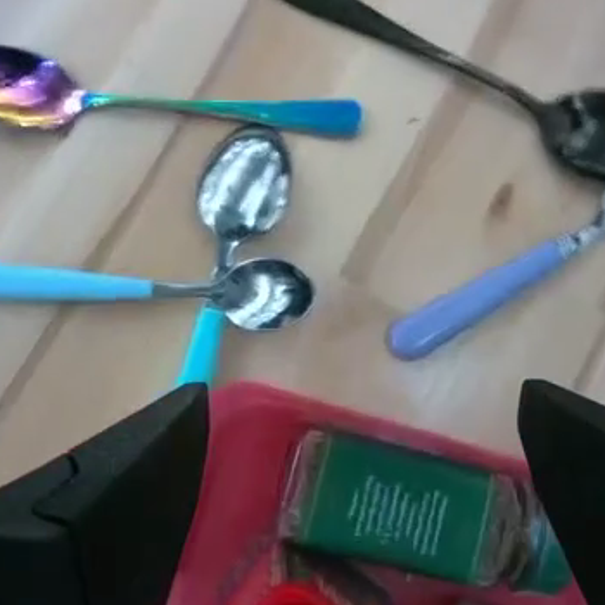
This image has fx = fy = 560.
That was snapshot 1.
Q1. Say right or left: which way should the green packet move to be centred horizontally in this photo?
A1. Left

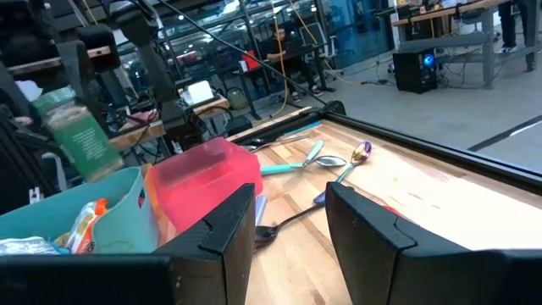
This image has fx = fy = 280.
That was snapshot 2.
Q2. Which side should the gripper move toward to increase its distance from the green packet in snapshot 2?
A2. Right

